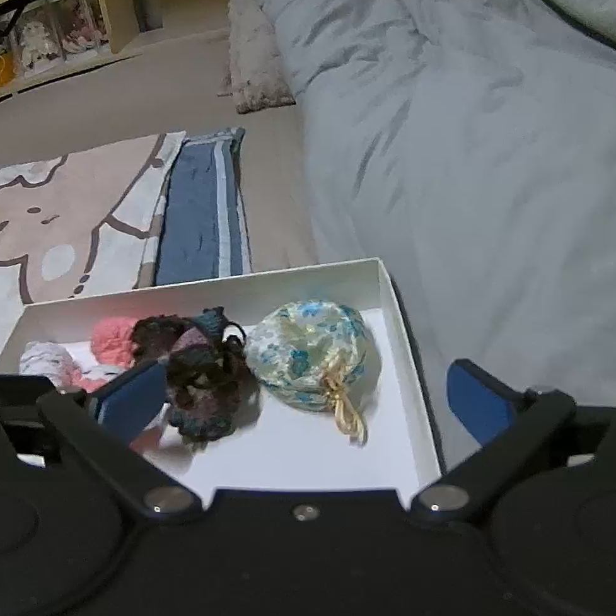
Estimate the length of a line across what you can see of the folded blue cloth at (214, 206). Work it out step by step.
Physical size ~ 9.2 cm
Edge pixels: (164, 208), (243, 205)
Size in pixels = sqrt((243 - 164)**2 + (208 - 205)**2) = 79 px
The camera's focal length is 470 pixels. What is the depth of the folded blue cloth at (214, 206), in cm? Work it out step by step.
Depth = focal length * physical size / size in pixels = 470 * 9.2 / 79 = 54.7 cm
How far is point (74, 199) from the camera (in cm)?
58.3
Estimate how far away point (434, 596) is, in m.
0.039
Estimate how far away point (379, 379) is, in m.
0.322
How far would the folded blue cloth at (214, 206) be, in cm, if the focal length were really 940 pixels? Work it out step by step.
Depth = focal length * physical size / size in pixels = 940 * 9.2 / 79 = 109.5 cm
